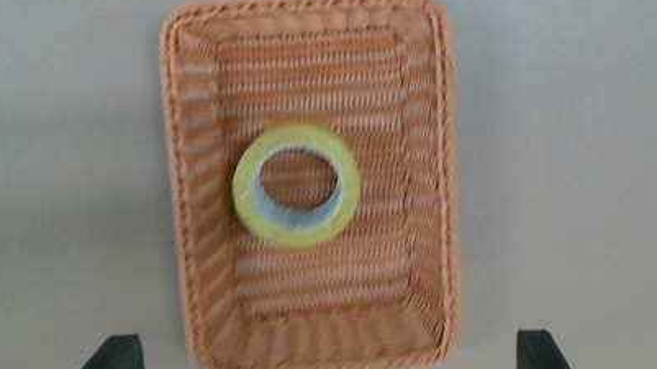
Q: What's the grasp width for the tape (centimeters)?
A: 11.6 centimeters
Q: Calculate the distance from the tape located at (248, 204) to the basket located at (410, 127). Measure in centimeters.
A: 16.4 centimeters
